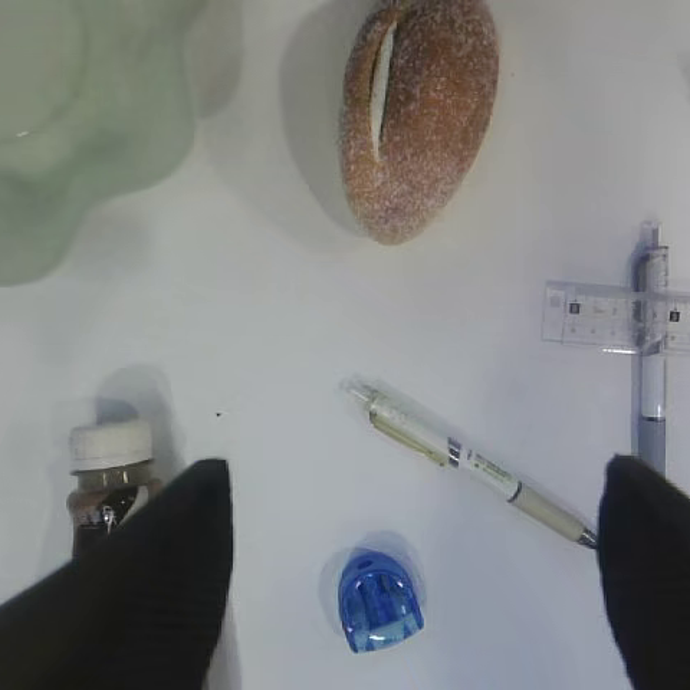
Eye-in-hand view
### check: width of the blue pencil sharpener at (x=377, y=597) < 2.1 cm?
Options: No | Yes
No

### The blue pencil sharpener at (x=377, y=597) is how far from the camera?
Options: 16 cm | 22 cm | 32 cm
32 cm

